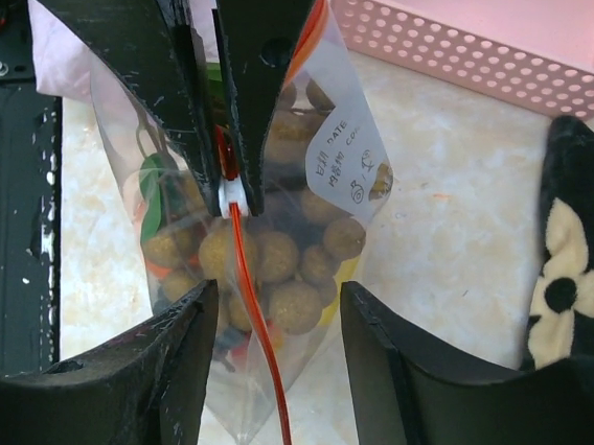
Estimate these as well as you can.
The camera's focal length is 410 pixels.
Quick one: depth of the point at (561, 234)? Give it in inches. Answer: The camera is 13.7 inches from the point at (561, 234).
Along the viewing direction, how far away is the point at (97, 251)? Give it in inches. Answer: Close to 14.2 inches.
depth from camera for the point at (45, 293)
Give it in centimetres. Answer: The camera is 35.1 centimetres from the point at (45, 293).
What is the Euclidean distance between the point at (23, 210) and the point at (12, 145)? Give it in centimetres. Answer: Approximately 6.4 centimetres.
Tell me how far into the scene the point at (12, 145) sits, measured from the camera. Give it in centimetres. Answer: Estimated at 37.5 centimetres.
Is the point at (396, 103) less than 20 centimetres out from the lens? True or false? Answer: False
